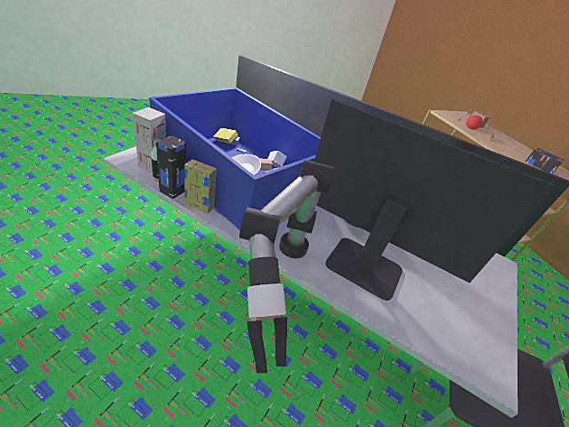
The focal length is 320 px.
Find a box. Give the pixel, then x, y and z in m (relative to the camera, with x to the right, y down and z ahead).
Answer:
(172,165), at (-0.357, -0.152, 1.013)

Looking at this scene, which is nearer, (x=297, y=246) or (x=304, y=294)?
(x=297, y=246)

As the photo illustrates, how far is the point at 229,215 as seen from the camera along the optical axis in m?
1.050

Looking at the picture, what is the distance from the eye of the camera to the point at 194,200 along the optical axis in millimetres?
1054

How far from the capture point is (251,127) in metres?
1.420

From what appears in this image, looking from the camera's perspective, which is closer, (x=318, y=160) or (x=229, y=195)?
(x=318, y=160)

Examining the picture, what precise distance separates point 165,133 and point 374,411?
156.6cm

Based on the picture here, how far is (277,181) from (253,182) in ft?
0.339

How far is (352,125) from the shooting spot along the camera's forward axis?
0.810 metres

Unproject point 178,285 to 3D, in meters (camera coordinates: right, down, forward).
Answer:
(-0.625, 0.425, 1.878)

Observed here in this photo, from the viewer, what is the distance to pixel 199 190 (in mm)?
1019

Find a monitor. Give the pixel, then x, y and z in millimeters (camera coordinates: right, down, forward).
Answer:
(416,199), at (339, -35, 818)

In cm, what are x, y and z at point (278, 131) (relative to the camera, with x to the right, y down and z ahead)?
(-2.4, -33.7, 130.7)

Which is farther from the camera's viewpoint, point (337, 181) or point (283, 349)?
point (337, 181)

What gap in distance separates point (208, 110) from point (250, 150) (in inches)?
9.70

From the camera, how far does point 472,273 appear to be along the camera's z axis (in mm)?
834

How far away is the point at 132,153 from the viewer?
1262 millimetres

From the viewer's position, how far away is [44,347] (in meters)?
1.487

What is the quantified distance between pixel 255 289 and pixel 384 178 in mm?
452
